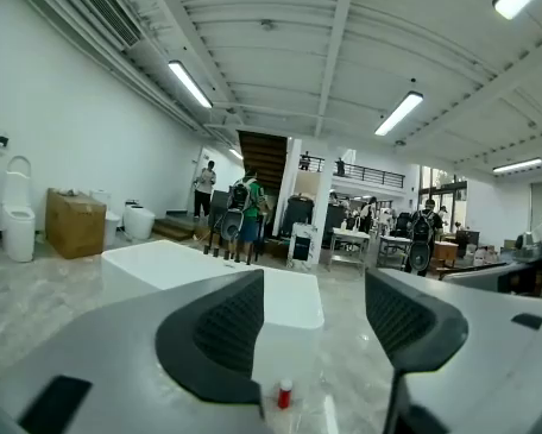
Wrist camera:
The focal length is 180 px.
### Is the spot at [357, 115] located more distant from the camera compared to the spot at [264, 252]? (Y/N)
N

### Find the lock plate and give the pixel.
lock plate not visible

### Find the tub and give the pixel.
[187, 265]

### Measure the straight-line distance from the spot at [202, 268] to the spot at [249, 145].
3.99 m

